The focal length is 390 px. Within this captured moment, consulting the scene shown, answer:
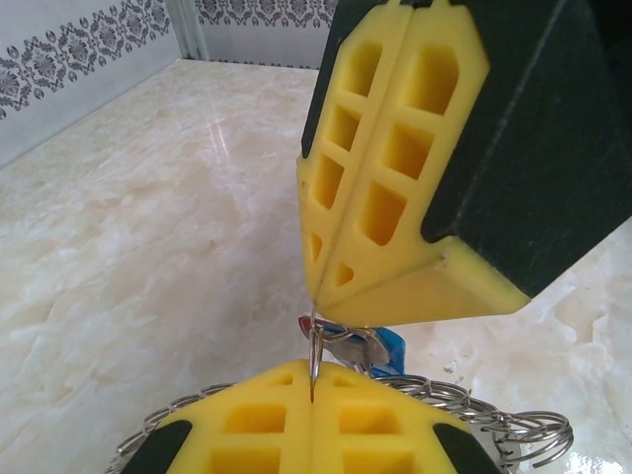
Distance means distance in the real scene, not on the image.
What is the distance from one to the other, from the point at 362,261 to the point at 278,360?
205mm

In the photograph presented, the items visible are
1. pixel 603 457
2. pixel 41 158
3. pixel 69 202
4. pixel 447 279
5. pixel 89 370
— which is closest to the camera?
pixel 447 279

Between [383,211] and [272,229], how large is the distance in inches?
11.16

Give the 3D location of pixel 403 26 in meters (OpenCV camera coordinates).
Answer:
(0.016, -0.037, 0.067)

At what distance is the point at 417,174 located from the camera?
7.1cm

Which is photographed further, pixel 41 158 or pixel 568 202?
pixel 41 158

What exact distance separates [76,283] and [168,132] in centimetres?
25.1

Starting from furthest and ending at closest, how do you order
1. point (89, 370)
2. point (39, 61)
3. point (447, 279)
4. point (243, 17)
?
1. point (243, 17)
2. point (39, 61)
3. point (89, 370)
4. point (447, 279)

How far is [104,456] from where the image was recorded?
22.7 centimetres

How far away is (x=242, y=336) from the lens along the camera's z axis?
10.89 inches

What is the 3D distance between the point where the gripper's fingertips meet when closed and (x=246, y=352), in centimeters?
18.4

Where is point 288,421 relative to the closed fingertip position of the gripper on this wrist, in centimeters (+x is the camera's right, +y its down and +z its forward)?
(-0.4, -0.4, -2.8)

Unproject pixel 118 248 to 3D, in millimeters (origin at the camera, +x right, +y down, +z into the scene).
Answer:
(-175, 7, 355)

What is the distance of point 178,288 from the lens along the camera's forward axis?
314 mm

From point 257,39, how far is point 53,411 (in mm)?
660

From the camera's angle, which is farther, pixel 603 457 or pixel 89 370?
pixel 89 370

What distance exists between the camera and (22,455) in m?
0.23

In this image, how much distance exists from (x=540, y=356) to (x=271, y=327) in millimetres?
178

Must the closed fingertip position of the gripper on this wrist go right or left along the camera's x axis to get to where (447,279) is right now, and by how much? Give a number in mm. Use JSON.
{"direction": "right", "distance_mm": 21}

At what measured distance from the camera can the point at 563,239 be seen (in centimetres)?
6.9

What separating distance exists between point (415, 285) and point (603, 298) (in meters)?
0.28

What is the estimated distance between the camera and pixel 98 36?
60.0 cm

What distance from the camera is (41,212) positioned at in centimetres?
40.8

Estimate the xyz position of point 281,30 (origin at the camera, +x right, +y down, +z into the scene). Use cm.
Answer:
(-4.8, -36.5, 67.0)

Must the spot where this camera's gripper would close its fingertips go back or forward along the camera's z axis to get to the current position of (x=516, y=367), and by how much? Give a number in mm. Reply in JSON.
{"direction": "forward", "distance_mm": 146}

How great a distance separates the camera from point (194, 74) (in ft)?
2.12

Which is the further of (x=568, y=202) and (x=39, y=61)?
(x=39, y=61)
